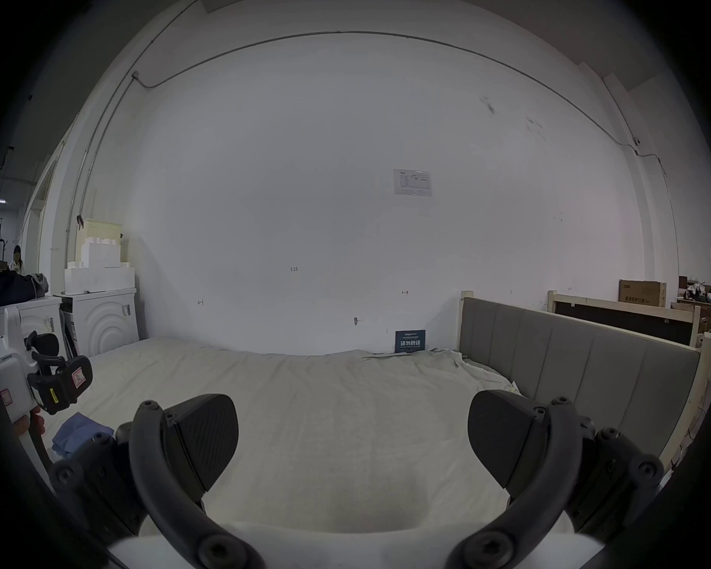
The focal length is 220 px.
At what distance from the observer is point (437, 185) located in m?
1.179

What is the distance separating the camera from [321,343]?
47.00 inches

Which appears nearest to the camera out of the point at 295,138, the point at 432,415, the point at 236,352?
the point at 432,415

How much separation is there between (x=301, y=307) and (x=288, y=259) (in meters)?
0.277

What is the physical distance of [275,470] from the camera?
0.347 metres

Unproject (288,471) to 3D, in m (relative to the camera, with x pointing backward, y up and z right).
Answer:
(-0.351, -0.408, -0.147)

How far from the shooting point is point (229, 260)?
1.169 metres

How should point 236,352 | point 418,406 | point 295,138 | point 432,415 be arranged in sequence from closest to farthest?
point 432,415 < point 418,406 < point 236,352 < point 295,138

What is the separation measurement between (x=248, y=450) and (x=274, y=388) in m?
0.335

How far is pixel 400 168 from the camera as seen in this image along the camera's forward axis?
1.171 meters

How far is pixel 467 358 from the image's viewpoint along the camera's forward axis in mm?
959

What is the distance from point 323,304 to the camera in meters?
1.190

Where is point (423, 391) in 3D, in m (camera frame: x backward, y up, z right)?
(-0.693, -0.377, 0.242)

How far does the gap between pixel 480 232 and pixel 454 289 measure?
400mm

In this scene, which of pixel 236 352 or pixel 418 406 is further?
pixel 236 352

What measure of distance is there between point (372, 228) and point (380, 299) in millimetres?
396

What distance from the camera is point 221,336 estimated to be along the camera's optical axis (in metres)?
1.180

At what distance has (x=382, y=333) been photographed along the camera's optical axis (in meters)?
1.202

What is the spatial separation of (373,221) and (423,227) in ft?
0.950

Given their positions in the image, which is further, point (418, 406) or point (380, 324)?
point (380, 324)

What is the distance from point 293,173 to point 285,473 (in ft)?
4.451

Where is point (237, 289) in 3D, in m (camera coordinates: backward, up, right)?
(-1.176, -0.026, -0.696)
